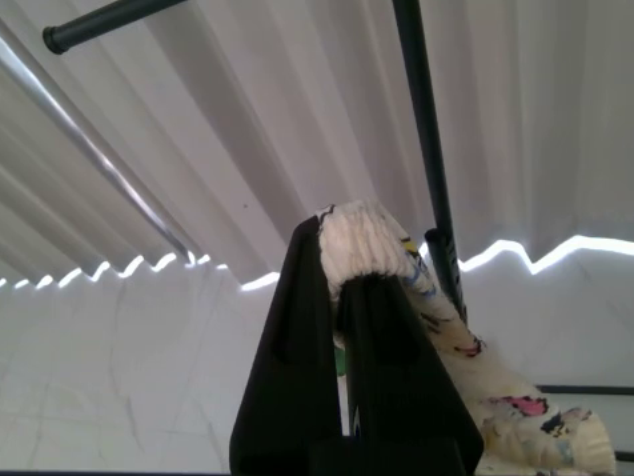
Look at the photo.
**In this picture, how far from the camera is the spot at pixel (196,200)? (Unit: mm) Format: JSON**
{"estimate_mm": 1402}

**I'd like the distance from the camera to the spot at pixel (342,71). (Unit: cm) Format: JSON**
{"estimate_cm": 96.1}

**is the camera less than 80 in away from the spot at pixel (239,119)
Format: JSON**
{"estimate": true}

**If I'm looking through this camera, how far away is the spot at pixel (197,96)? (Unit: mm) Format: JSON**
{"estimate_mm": 1054}

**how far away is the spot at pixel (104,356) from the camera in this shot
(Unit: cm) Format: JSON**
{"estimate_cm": 157.7}

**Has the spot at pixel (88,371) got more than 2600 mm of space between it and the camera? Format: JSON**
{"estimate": false}

